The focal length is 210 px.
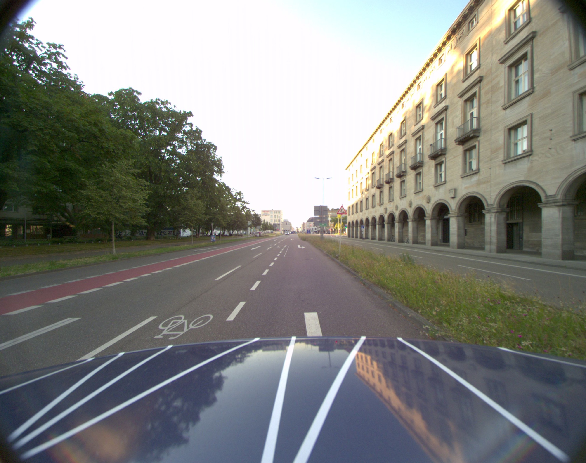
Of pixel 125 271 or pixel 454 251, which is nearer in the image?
pixel 125 271

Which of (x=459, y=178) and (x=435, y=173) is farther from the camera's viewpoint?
(x=435, y=173)

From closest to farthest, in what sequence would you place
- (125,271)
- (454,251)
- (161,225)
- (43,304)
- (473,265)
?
(43,304) < (125,271) < (473,265) < (454,251) < (161,225)

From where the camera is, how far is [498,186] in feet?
48.8

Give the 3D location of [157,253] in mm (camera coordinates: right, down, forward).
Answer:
(-11143, 1560, 16765)

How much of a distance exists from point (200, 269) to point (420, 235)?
101 feet

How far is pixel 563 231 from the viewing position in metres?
11.4

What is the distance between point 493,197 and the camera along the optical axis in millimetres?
15250

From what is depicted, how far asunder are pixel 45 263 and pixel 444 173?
31641mm

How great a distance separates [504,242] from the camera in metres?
15.0

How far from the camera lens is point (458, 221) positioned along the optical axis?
1869cm

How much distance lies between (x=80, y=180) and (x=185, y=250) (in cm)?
923

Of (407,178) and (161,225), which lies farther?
(161,225)

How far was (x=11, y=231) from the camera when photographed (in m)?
40.9

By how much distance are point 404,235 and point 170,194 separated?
3499 cm

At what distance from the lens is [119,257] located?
14140 millimetres

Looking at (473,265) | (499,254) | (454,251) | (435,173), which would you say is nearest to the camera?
(473,265)

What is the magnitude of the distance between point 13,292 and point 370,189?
142 ft

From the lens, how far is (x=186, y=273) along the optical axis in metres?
8.72

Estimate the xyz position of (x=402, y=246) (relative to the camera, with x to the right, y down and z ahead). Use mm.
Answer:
(13240, 1499, 25020)

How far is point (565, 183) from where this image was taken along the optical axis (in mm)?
11169

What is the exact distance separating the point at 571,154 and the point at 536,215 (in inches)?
257

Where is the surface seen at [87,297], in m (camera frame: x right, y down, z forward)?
(-5.74, 1.76, 5.72)
